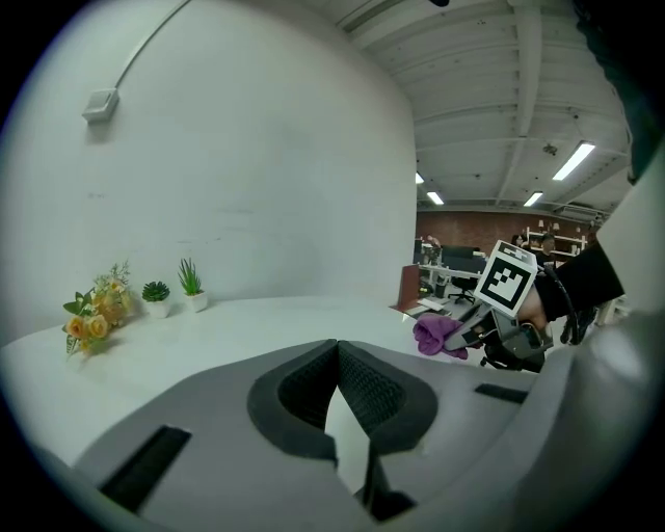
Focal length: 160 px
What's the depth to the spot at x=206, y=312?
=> About 324 mm.
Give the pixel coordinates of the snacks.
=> I can't spot any snacks.
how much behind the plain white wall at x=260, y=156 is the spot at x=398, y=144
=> About 597 mm further away.
